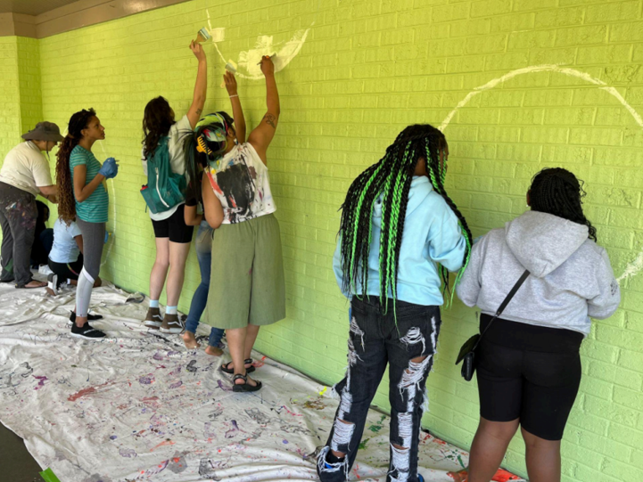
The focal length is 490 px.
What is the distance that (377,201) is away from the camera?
1.96 metres

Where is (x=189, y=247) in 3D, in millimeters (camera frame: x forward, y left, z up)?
(3984, 1081, -51)

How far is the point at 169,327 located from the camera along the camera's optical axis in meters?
3.96

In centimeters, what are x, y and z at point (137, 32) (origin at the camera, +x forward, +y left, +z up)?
(436, 166, 188)

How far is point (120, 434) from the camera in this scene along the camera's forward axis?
2.61 metres

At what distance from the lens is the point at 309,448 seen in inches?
99.5

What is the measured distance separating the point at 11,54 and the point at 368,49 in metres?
5.15

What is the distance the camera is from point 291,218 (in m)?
3.31

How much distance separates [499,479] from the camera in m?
2.31

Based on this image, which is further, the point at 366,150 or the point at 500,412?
the point at 366,150

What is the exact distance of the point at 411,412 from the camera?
2096 mm

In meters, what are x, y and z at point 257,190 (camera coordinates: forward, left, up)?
(2.87, 0.38, 0.30)

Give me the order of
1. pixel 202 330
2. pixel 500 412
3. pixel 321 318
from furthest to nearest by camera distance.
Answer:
1. pixel 202 330
2. pixel 321 318
3. pixel 500 412

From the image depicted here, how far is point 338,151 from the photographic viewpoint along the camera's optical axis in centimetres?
292

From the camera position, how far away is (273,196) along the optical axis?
11.3ft

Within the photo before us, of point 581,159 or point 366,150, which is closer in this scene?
point 581,159

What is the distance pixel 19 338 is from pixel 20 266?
150 centimetres

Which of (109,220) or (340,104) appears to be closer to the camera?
(340,104)

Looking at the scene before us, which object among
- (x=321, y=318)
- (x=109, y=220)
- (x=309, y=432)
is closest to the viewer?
(x=309, y=432)

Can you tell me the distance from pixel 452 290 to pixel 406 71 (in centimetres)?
114

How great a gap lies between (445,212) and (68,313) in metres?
3.64

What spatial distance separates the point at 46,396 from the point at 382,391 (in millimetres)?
2019

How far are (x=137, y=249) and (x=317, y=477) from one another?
10.6 feet
